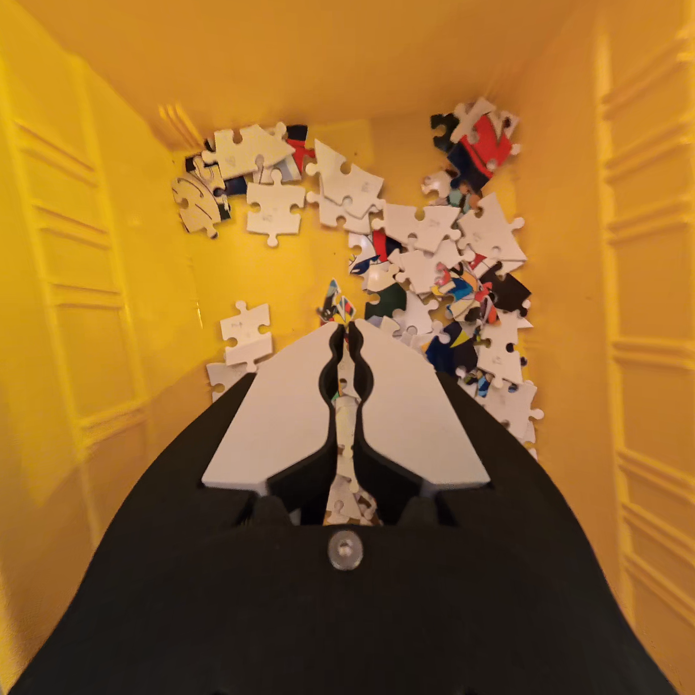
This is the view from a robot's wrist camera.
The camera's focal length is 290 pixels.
Which one's further back, the surface at (590, 307) or the surface at (626, 80)?

The surface at (590, 307)

Can you tell me which is farther away, the surface at (571, 283) or the surface at (270, 198)?

The surface at (270, 198)

Check whether the distance from the camera to the surface at (265, 289) exceeds 7cm.

Yes

At what distance from the camera does the surface at (510, 142) appear? Report lengths in cm.

Roughly 15.0cm

dist the surface at (626, 80) to the surface at (270, 198)? Report lengths in cm.

Roughly 14.9cm

depth from camera for the surface at (146, 373)
Report lengths in cm.

Roughly 12.2cm

